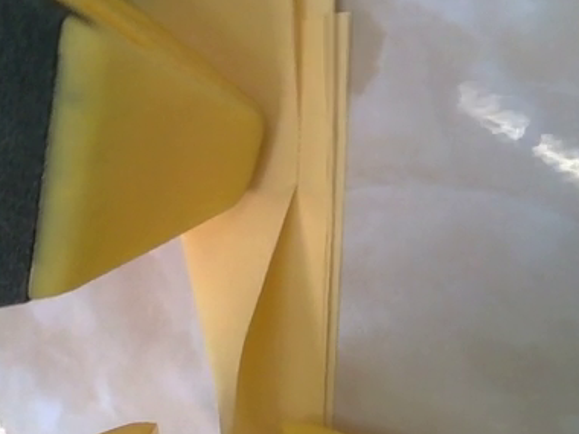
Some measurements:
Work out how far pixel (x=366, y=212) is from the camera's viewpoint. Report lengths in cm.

9 centimeters

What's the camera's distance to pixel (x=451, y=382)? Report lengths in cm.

8 centimeters

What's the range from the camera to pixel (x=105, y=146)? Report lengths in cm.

7 centimeters

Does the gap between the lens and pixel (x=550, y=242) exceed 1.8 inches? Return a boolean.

True

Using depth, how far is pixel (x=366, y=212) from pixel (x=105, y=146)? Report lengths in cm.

4 centimeters

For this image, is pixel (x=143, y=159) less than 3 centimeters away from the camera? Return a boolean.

False

